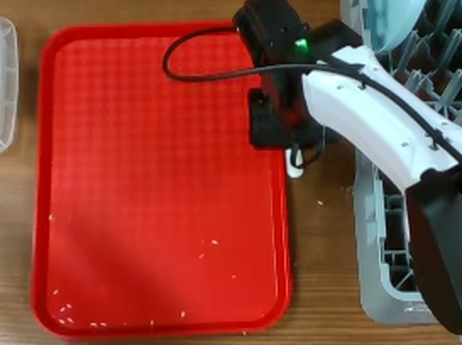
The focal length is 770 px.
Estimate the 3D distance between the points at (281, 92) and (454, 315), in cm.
25.3
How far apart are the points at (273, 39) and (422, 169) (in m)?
0.260
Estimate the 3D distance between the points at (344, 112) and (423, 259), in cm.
14.6
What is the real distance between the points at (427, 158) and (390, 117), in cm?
5.6
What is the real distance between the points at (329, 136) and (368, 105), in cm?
25.0
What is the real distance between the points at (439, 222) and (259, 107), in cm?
38.0
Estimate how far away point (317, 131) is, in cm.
85.5
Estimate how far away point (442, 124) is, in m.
0.569
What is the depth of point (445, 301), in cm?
55.7
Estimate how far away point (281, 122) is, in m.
0.812
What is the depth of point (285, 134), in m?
0.844
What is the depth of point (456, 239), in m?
0.523
